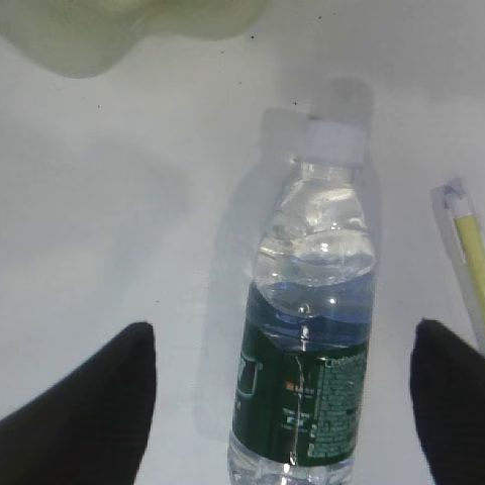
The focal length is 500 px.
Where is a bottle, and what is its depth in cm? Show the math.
Location: (301, 368)
Endpoints: (247, 298), (371, 314)
Size in the image = √((371 − 247)² + (314 − 298)²) = 125 px
Real size ≈ 5.7 cm
Distance from the camera = focal length × real size / size in the image = 500 × 5.7 / 125 = 22.8 cm
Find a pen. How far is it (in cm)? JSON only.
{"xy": [457, 197], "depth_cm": 26.0}
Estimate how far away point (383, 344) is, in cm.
26.9
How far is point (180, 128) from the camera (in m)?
0.262
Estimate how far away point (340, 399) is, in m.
0.216
